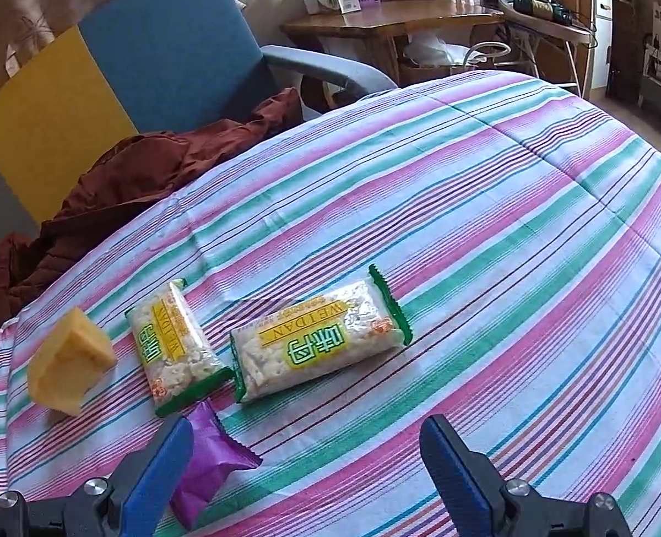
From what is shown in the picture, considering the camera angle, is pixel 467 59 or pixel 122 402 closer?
pixel 122 402

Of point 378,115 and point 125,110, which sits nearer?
point 378,115

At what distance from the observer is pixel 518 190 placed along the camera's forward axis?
26.2 cm

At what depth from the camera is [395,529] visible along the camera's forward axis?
0.13 meters

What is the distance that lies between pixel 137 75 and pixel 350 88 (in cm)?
54.1

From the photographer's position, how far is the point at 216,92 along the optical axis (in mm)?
765

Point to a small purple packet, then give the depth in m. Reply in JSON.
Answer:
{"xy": [205, 469], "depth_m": 0.146}

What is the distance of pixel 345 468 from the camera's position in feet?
0.52

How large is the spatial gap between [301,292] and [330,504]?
0.469 ft

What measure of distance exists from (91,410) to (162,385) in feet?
0.32

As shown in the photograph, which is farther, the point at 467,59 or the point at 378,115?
the point at 467,59

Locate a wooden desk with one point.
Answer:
[390, 26]

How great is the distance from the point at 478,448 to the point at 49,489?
13.14 inches

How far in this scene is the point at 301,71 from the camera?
0.66m

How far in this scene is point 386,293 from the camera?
208 millimetres

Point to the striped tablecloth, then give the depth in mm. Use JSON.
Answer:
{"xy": [533, 269], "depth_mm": 211}

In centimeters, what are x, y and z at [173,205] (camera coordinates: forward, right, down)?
(35.8, -17.8, -7.8)

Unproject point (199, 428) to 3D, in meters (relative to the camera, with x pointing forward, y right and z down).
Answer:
(0.164, -0.073, 0.088)

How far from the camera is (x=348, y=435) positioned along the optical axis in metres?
0.17

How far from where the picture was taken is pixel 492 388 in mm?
169

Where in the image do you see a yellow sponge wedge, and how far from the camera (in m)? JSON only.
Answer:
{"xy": [67, 365], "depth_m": 0.197}
